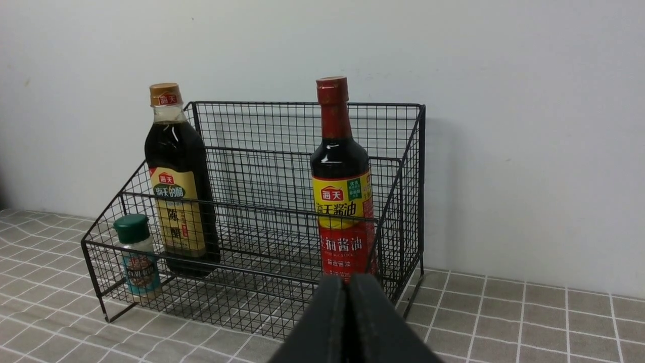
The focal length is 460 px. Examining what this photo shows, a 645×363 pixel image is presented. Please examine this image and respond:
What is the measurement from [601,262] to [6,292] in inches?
33.35

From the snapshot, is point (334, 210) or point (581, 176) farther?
point (581, 176)

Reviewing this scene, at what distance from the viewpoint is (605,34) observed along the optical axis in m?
0.483

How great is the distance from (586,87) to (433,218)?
246 millimetres

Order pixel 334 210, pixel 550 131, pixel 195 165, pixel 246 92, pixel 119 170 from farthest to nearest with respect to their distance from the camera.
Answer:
1. pixel 119 170
2. pixel 246 92
3. pixel 195 165
4. pixel 550 131
5. pixel 334 210

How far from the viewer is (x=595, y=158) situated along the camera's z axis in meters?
0.530

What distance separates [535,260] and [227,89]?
0.500m

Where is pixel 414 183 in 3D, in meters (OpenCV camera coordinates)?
(0.122, 0.002, 0.604)

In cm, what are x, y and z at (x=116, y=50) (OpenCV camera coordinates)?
(-33.5, -21.3, 76.0)

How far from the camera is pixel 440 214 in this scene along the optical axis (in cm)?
63.4

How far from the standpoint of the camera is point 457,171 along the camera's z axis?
60.2cm

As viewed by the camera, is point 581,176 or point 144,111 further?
point 144,111

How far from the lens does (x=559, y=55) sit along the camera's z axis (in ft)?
1.666

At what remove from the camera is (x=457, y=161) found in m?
0.597

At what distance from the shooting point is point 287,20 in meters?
0.621

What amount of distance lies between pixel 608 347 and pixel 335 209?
13.02 inches

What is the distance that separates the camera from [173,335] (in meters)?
0.573

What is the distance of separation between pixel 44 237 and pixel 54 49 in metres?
0.357

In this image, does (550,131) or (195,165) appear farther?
(195,165)

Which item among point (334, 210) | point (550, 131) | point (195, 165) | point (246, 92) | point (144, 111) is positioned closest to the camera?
point (334, 210)

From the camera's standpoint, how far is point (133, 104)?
78.7 centimetres

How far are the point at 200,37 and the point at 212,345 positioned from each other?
1.417 feet

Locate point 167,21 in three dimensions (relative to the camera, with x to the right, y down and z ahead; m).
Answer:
(-0.232, -0.239, 0.699)
